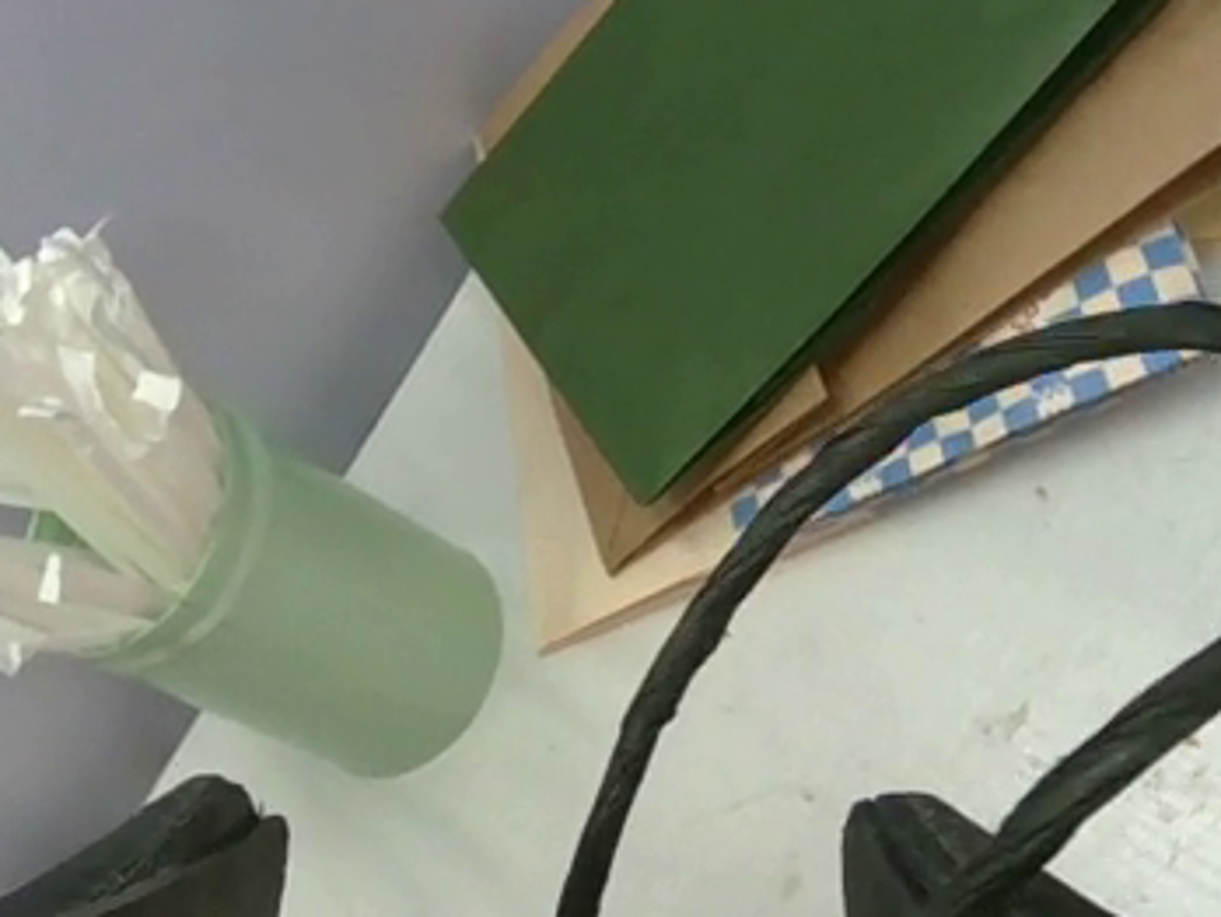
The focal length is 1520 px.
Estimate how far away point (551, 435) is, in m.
0.642
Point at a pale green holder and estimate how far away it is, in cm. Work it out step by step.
Location: (330, 624)
Edge pixels: (263, 733), (373, 503)
Size in the image = √((373 - 263)² + (733 - 503)²) = 255 px
Actual size ≈ 9.6 cm
Depth = focal length × actual size / size in the image = 1520 × 9.6 / 255 = 57.2 cm
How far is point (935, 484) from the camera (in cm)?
54.0
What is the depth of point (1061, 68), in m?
0.492
